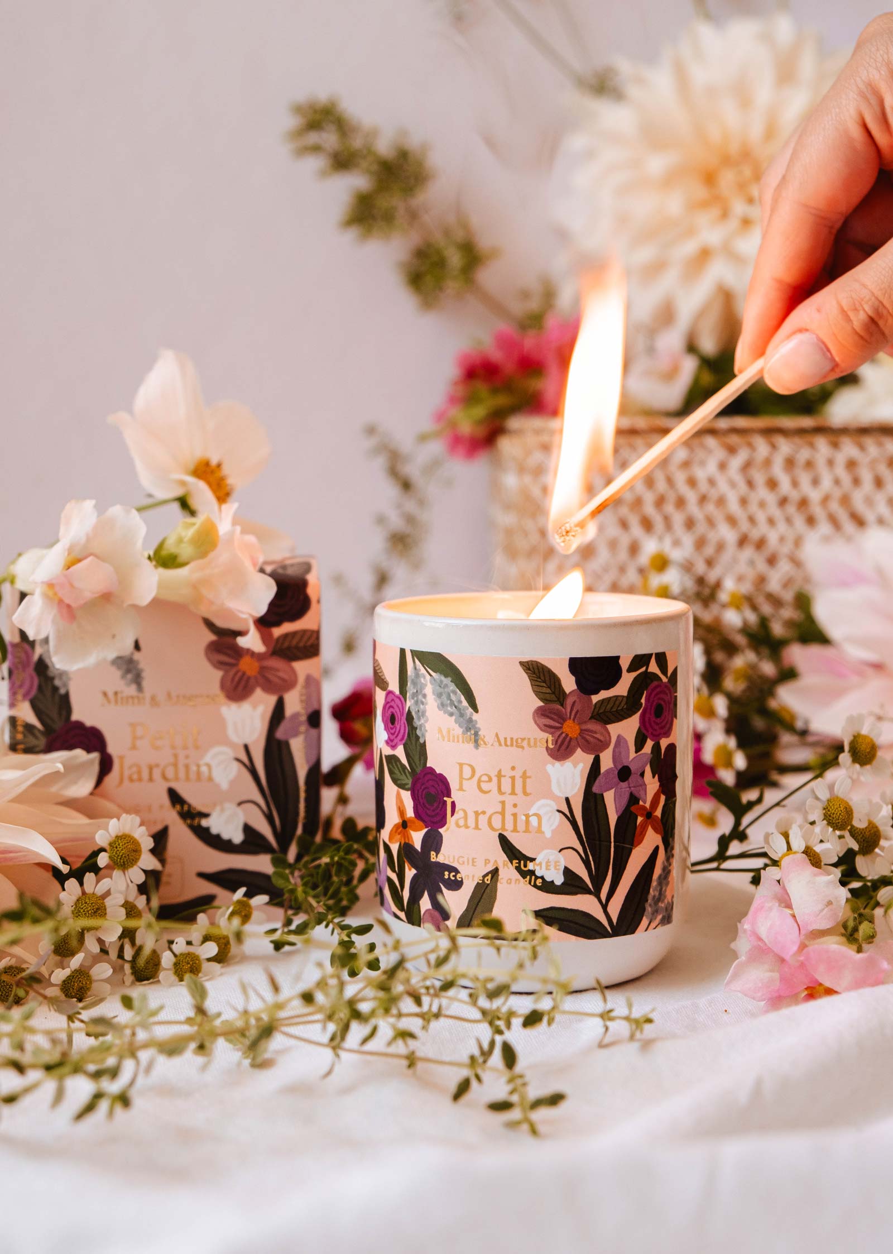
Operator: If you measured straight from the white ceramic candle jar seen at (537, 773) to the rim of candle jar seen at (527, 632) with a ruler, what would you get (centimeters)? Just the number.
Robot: 4
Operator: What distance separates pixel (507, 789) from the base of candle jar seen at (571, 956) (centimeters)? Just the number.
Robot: 5
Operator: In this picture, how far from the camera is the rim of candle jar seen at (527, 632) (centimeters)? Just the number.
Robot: 43
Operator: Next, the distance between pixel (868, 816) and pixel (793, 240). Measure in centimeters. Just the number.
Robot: 19
